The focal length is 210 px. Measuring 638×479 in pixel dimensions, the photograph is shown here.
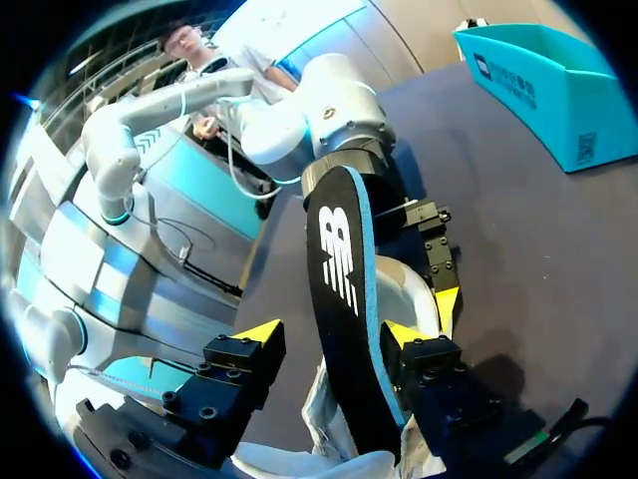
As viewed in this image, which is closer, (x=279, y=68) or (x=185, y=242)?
(x=279, y=68)

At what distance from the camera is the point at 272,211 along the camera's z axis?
1.886 ft

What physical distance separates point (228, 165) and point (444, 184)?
2748 millimetres

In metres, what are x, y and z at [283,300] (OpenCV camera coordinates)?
(-0.086, 0.097, 0.351)

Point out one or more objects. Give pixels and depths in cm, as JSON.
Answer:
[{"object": "insole", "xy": [344, 300], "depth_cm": 10.6}]

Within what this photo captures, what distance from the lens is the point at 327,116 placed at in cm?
19.4

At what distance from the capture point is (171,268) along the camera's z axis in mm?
576

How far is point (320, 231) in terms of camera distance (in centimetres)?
12.6

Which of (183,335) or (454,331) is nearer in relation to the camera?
(454,331)

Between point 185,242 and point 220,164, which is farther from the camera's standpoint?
point 220,164

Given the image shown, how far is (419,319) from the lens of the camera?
0.122m

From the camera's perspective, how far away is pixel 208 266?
2.034 m

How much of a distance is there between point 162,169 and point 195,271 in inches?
65.54

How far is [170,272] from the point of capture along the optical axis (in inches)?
22.54

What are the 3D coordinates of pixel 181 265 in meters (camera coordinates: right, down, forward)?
(-0.570, 0.077, 0.643)

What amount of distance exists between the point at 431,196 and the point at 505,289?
0.528 feet

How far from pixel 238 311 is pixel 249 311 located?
0.183 feet

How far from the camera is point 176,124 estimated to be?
1.781 m
